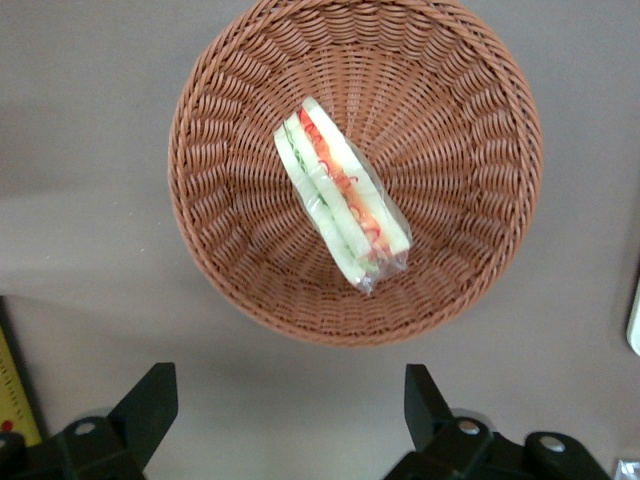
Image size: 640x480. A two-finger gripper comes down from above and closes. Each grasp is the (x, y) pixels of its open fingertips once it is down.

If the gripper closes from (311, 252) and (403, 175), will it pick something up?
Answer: Yes

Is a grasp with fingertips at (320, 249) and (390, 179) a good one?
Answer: Yes

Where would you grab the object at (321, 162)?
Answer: [[315, 245], [394, 180]]

